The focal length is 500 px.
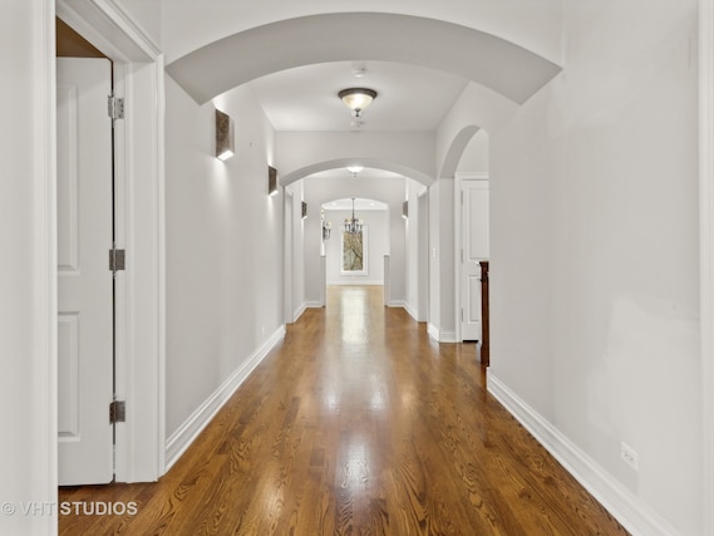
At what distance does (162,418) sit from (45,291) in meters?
1.14

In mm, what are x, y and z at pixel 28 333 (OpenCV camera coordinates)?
(-929, 185, 1429)

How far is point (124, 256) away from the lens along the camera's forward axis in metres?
2.34

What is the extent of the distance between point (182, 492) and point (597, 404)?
1890 millimetres

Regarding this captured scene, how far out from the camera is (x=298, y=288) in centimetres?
888

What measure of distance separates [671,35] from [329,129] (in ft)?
15.9

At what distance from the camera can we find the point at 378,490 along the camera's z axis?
2244 mm

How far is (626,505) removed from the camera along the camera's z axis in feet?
6.42

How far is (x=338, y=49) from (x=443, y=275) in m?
3.65

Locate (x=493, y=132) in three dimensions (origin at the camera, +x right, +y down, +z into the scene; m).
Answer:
(1.04, -1.03, 3.83)

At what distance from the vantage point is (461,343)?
595 cm

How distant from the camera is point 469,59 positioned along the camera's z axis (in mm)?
2883

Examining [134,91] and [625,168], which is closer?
[625,168]

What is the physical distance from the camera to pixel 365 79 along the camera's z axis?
450cm

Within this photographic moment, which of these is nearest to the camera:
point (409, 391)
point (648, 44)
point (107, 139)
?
point (648, 44)

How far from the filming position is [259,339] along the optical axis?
507 centimetres

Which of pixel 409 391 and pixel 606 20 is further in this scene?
pixel 409 391

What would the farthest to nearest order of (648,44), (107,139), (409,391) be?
(409,391), (107,139), (648,44)

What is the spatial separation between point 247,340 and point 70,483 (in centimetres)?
226

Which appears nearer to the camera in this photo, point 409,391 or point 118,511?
point 118,511

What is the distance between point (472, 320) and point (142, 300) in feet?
14.3

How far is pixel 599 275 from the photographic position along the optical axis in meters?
2.21

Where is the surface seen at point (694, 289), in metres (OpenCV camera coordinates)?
(1.07, 0.07, 1.59)
